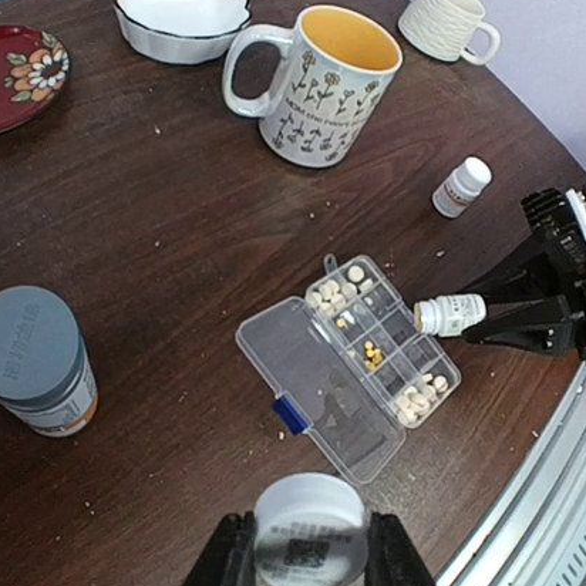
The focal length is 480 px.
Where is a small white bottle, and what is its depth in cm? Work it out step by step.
Pixel: (470, 177)
Edge pixels: (449, 174), (474, 200)
Apparent size = √((474 - 449)² + (200 - 174)²) = 36 px
Real size ≈ 3.3 cm
Depth = focal length × real size / apparent size = 480 × 3.3 / 36 = 44.0 cm
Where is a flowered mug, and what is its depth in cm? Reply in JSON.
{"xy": [312, 91], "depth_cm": 33.8}
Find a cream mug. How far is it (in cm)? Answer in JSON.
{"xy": [444, 16], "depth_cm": 53.1}
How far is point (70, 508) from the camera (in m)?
0.242
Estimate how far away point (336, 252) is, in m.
0.387
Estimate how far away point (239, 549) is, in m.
0.075
